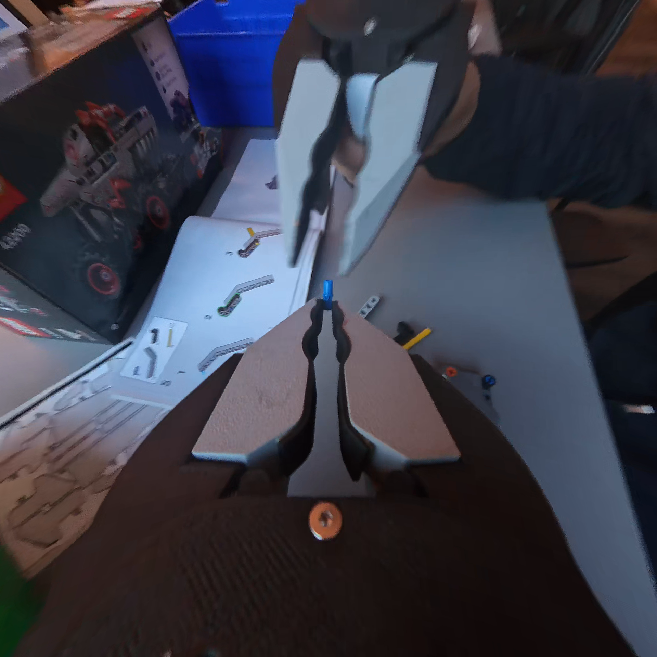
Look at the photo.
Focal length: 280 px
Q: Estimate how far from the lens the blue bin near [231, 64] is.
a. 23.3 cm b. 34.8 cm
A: b
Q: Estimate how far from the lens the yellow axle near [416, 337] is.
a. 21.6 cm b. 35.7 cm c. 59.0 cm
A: a
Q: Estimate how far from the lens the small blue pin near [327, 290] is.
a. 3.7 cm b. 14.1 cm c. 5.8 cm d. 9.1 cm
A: b
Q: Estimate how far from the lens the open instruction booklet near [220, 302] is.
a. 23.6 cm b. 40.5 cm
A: a
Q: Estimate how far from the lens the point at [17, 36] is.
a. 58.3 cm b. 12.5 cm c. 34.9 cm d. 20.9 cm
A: d
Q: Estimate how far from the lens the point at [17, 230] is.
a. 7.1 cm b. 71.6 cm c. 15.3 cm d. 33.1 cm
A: c
